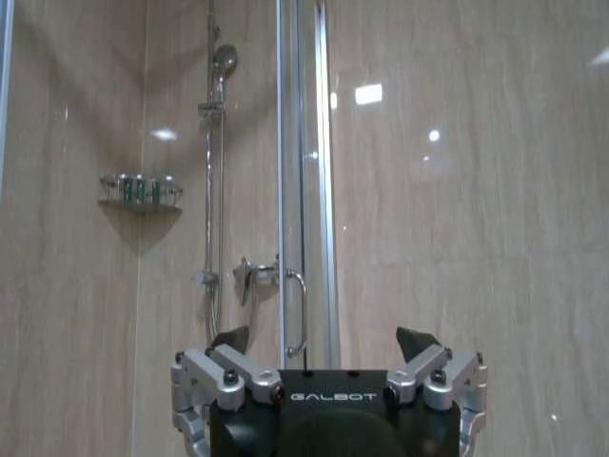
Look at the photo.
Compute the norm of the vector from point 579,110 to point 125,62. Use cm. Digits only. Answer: 158.5
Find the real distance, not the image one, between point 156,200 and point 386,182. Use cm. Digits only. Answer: 86.2
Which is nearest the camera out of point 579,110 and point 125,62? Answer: point 579,110
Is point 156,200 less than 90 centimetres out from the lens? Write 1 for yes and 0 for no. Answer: 0
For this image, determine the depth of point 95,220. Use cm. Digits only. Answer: 107.5
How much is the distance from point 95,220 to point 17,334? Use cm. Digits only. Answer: 34.6
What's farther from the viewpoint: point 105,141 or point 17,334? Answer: point 105,141
